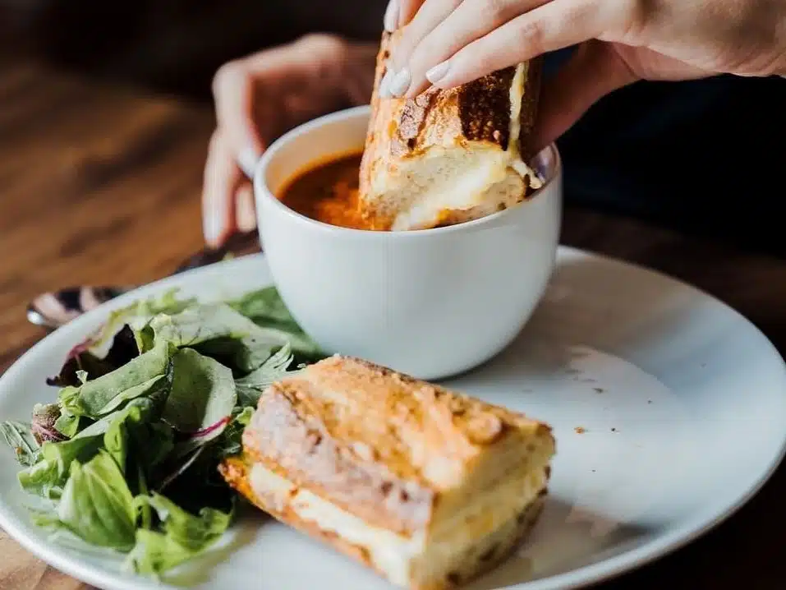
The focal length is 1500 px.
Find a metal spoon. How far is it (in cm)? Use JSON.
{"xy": [96, 296], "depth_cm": 61.9}
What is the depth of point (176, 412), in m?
0.498
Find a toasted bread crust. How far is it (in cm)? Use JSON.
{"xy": [376, 440], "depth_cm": 44.7}
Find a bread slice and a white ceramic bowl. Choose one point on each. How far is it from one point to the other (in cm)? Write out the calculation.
Bread slice: at (448, 149), depth ≈ 50.6 cm
White ceramic bowl: at (404, 271), depth ≈ 51.9 cm
Gap in the image plane ≈ 4.3 cm
Depth gap = 51.9 - 50.6 = 1.3 cm
Total distance = √(gap in the image plane² + depth gap²) = √(4.3² + 1.3²) = 4.5 cm
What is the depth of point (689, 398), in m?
0.533
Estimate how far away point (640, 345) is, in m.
0.569
